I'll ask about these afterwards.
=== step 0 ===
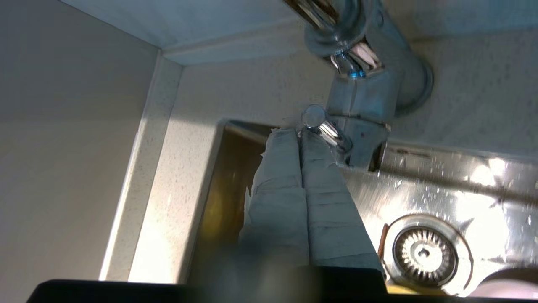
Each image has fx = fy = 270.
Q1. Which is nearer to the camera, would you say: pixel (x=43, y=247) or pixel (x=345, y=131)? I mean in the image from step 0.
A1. Pixel (x=345, y=131).

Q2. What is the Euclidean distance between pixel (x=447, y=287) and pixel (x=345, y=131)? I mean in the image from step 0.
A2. 12.6 inches.

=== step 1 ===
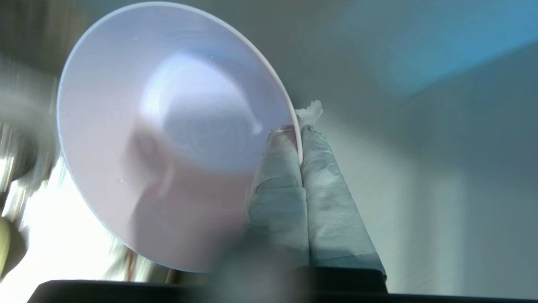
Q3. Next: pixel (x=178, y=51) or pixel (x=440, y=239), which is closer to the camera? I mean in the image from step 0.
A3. Pixel (x=440, y=239).

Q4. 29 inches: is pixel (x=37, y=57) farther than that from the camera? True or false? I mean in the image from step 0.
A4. False.

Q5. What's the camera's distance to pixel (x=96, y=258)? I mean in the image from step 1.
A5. 12.9 inches.

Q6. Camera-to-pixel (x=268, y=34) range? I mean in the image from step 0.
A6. 12.3 inches.

